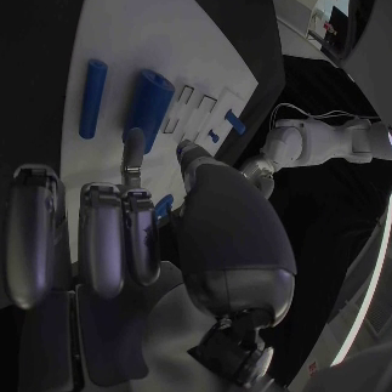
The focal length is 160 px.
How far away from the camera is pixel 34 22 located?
0.125 feet

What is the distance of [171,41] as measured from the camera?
0.393 ft

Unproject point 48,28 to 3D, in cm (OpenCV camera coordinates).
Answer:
(-8.2, -7.8, 4.7)

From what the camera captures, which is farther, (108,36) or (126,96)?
(126,96)

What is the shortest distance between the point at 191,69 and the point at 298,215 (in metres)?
1.01

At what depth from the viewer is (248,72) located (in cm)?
27.3

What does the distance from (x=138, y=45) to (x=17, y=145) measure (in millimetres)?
118

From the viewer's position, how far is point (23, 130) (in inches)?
2.77

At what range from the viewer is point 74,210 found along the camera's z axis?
162mm

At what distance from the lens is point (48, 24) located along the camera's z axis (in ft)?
0.15

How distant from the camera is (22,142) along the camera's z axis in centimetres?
7.4

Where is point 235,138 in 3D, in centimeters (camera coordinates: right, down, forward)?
(13.4, -14.4, 52.0)

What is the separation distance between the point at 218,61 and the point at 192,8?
0.08 m

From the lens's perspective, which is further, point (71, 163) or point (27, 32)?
point (71, 163)

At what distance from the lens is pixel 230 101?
11.14 inches

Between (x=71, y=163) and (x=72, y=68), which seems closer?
(x=72, y=68)

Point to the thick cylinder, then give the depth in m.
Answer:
[153,107], 0.120 m

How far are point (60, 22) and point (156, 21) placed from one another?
0.07 meters
